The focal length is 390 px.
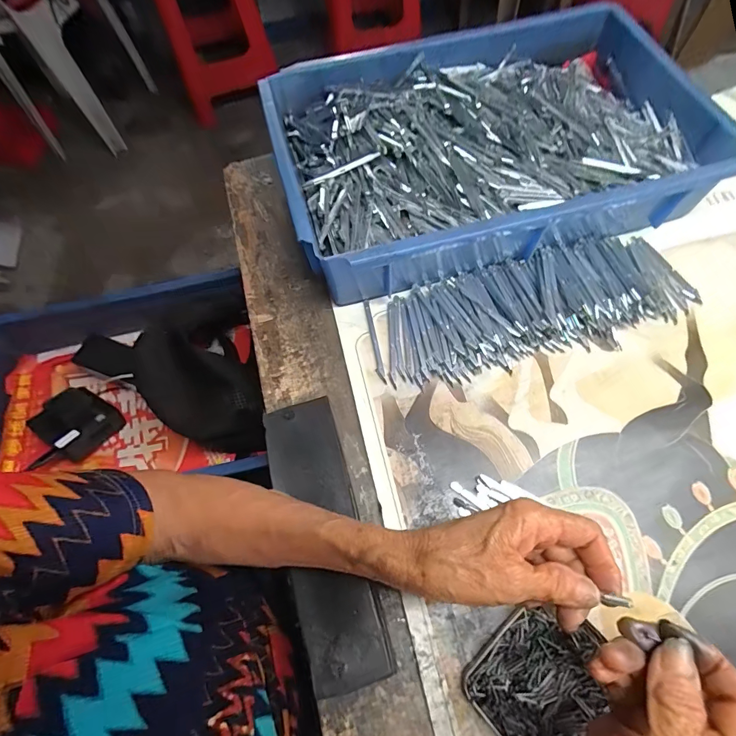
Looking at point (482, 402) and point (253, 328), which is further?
point (253, 328)

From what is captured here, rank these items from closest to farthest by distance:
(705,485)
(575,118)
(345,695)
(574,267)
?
(345,695) < (705,485) < (574,267) < (575,118)

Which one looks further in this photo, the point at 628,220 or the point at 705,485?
the point at 628,220

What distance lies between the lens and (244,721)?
250 mm

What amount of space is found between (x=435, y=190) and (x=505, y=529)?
36.3 centimetres

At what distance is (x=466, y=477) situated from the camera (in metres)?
0.31

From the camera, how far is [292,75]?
477 millimetres

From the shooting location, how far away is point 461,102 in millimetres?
432

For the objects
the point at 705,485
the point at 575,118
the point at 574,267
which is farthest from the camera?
the point at 575,118

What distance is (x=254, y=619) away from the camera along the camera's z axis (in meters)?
0.35

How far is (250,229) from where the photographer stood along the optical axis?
1.526ft

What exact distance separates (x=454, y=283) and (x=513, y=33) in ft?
1.11

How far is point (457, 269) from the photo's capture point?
0.40m

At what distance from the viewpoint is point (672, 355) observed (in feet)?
1.15

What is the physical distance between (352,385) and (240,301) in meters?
0.30

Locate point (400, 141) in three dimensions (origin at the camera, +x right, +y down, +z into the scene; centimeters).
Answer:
(3.7, -24.0, 43.1)

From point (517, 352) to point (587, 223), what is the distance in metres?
0.16

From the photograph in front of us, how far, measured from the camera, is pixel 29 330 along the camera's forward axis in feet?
1.96

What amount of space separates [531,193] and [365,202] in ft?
0.57

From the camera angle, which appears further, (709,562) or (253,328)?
(253,328)

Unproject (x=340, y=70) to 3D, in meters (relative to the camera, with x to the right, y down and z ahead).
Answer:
(-0.029, -0.338, 0.470)

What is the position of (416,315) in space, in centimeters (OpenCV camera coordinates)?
(4.9, -5.0, 38.5)

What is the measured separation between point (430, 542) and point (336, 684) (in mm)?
140
